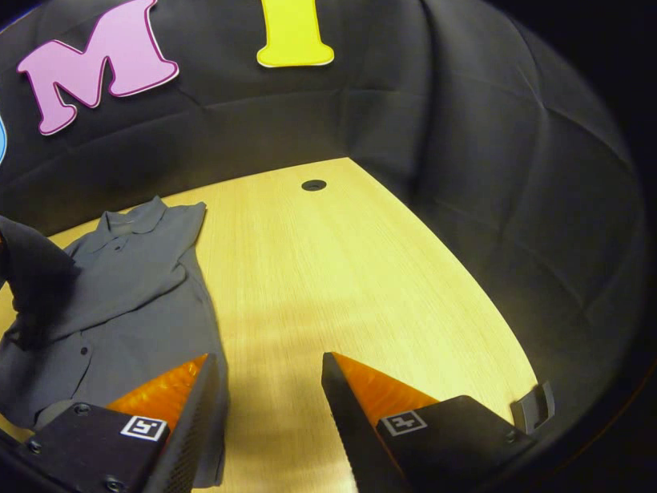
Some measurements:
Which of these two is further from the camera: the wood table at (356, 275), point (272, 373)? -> the wood table at (356, 275)
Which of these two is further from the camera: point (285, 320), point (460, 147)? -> point (460, 147)
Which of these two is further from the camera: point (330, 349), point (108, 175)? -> point (108, 175)
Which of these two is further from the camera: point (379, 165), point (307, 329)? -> point (379, 165)
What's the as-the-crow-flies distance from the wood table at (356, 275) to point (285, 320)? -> 4.4 in
